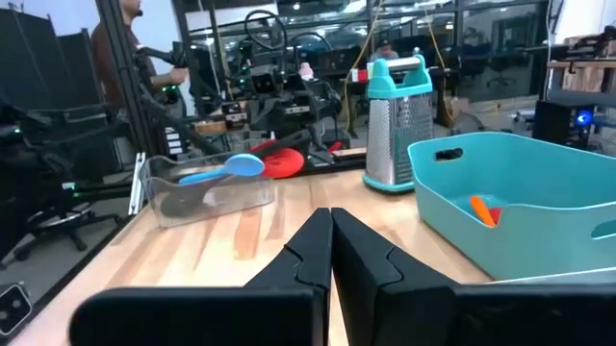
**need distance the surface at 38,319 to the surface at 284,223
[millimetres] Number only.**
354

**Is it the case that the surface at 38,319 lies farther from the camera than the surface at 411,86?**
no

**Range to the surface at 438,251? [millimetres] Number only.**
435

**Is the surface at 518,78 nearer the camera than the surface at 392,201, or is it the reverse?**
surface at 392,201

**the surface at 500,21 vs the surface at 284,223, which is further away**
surface at 500,21

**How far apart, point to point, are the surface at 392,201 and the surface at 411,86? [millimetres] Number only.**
216

